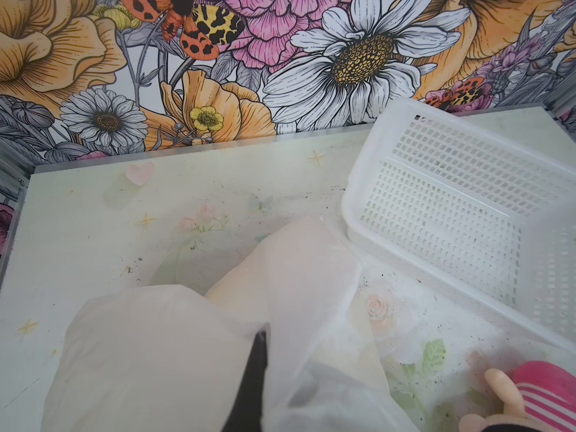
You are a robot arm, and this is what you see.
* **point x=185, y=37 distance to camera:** 12.5 in.
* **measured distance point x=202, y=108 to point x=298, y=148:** 7.6 in.
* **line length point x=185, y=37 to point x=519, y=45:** 23.7 in.
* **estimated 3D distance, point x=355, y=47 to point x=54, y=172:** 22.2 in.
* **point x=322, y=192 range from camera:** 18.0 in.
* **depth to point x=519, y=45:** 19.0 in.
